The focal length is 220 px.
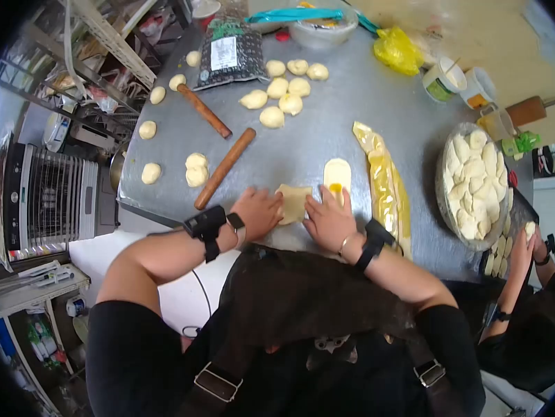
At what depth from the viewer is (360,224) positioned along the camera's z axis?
51.0 centimetres

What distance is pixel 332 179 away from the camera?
0.502 meters

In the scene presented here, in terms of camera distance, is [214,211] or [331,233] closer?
[214,211]

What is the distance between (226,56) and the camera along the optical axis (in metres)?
0.437

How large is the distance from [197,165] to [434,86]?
0.743 m

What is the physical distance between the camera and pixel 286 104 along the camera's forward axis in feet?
1.605

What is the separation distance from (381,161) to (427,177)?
0.183 m

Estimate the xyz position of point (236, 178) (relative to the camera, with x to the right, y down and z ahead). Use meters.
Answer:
(-0.101, -0.074, 0.518)

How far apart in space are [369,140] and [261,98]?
29.5 cm

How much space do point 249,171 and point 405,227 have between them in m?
0.415

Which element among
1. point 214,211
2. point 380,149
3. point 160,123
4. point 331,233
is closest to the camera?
point 214,211

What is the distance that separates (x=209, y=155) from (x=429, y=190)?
0.613 metres

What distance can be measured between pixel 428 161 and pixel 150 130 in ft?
2.618

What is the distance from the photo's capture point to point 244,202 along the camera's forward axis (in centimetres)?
42.2

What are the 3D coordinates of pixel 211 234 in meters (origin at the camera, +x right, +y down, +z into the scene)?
(-0.110, 0.042, 0.343)

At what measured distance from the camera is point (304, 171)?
512 millimetres

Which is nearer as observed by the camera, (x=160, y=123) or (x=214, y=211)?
(x=214, y=211)

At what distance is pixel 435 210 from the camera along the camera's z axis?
0.498 metres

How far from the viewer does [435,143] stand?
1.630 feet

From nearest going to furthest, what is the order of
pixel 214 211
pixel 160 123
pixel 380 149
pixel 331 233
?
1. pixel 214 211
2. pixel 331 233
3. pixel 380 149
4. pixel 160 123

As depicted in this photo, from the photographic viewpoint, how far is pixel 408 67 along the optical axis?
1.511ft

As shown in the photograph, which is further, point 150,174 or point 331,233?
point 150,174

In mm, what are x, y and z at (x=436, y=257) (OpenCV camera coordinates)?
(476, 147, 500)
